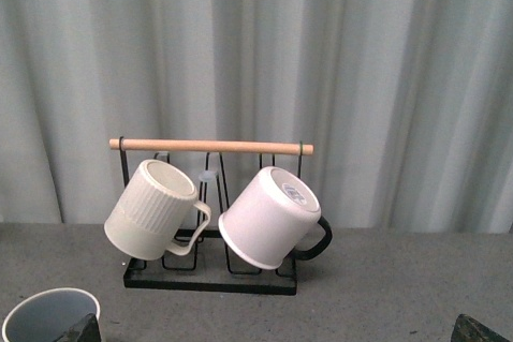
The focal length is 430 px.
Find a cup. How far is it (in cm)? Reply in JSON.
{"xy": [159, 196], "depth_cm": 47.1}
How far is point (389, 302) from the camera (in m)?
0.538
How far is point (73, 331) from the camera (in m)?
0.088
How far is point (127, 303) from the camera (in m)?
0.534
